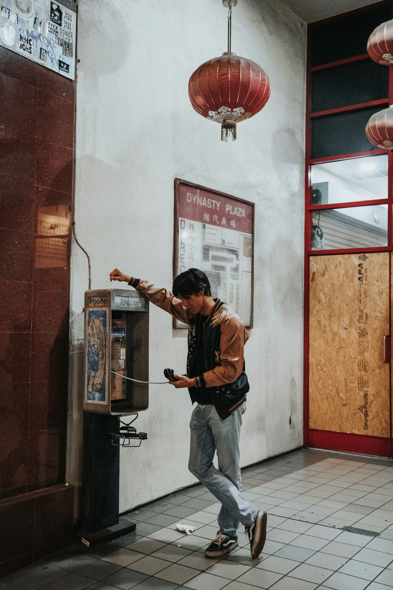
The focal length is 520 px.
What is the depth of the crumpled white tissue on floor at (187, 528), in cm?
372.9
